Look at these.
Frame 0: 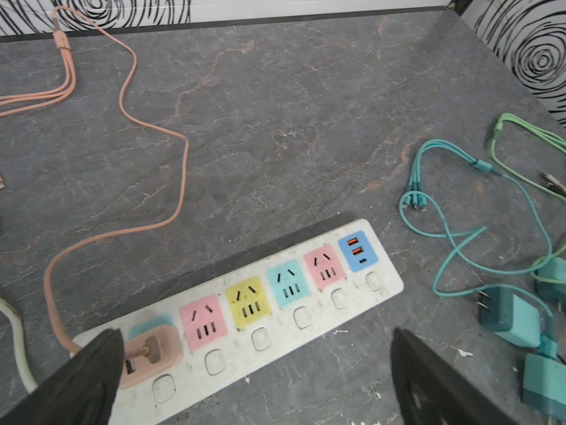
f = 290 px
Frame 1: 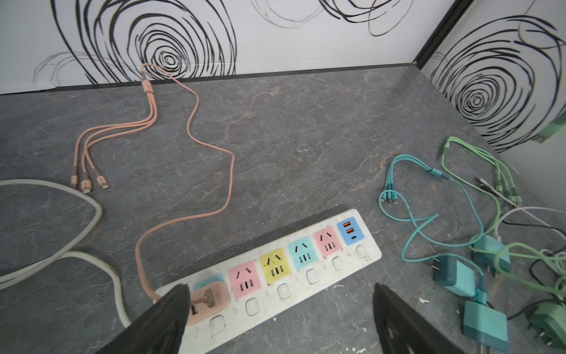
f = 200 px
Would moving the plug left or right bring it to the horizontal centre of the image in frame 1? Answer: Left.
